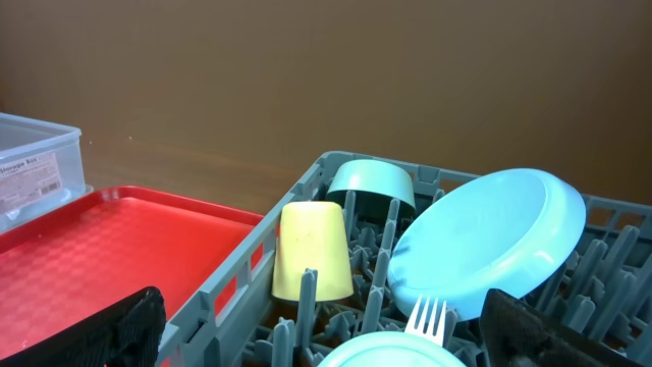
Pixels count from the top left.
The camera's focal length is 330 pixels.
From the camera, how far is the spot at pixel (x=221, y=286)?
~0.230 m
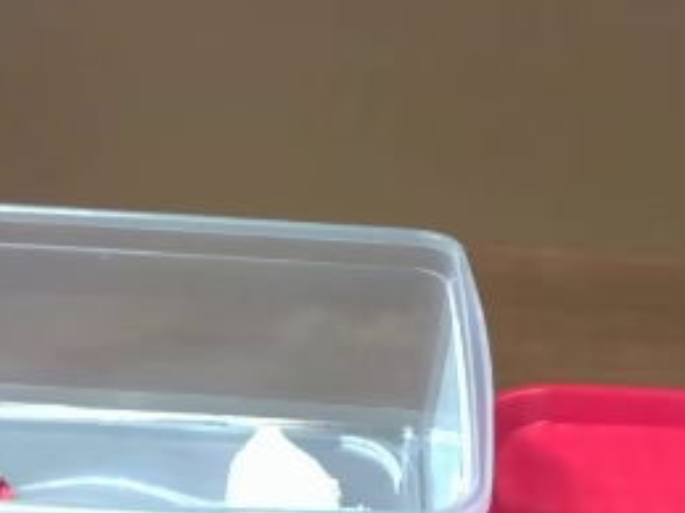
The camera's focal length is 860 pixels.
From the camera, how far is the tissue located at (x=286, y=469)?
~0.329 m
